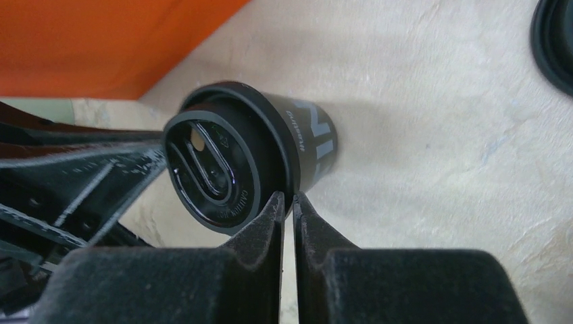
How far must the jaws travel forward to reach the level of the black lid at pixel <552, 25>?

70 millimetres.

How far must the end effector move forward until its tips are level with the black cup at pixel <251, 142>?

13 millimetres.

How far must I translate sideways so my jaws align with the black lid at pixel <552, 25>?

Right by 137 millimetres.

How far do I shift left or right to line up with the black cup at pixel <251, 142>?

Left by 17 millimetres.

